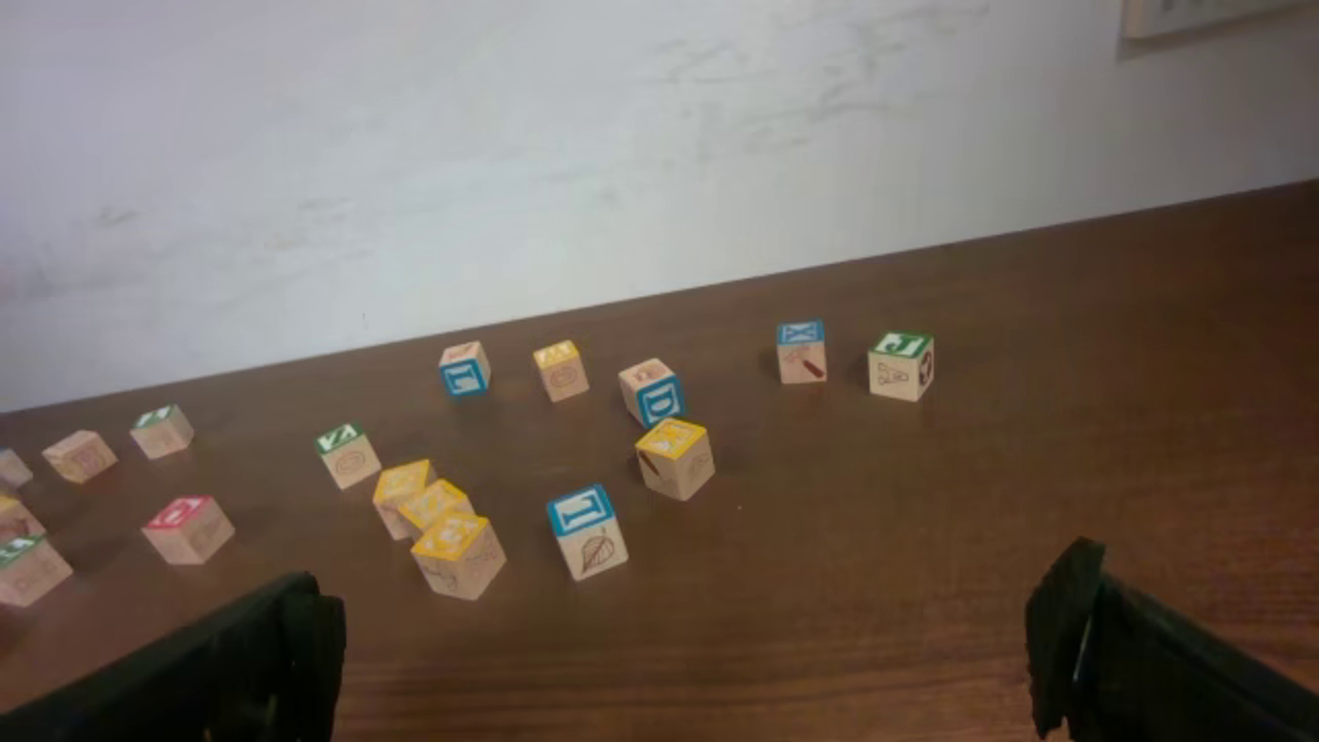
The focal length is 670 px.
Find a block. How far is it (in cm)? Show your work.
Position in the image: (584, 522)
Endpoints: (572, 493), (603, 569)
Span in pixels = sqrt((603 - 572)^2 + (569 - 493)^2) = 82 px
Physical span: about 4.1 cm
Depth = focal length * physical span / span in pixels = 670 * 4.1 / 82 = 33.5 cm
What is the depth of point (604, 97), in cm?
54.6
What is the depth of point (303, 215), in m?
0.609
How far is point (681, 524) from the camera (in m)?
0.359
